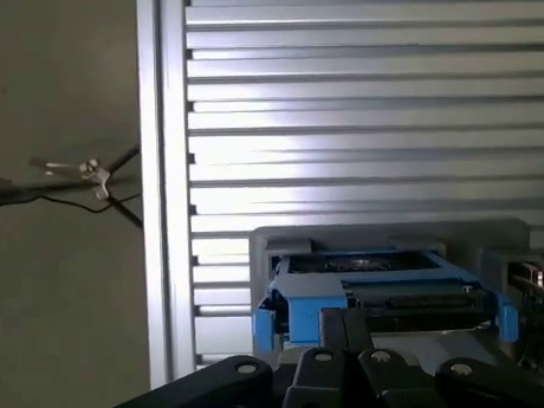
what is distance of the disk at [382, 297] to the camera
The estimated depth of the disk at [382, 297] from the camera is 21.5 centimeters.
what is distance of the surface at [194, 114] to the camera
The estimated depth of the surface at [194, 114] from the camera is 36.6 centimeters.
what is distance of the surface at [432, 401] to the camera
The estimated depth of the surface at [432, 401] from the camera is 8.4 centimeters.
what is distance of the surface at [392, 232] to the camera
The estimated depth of the surface at [392, 232] from the camera is 35.6 centimeters.
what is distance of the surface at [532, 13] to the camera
The estimated depth of the surface at [532, 13] from the camera is 34.1 centimeters.
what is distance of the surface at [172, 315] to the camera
The estimated depth of the surface at [172, 315] from the camera is 38.7 centimeters.
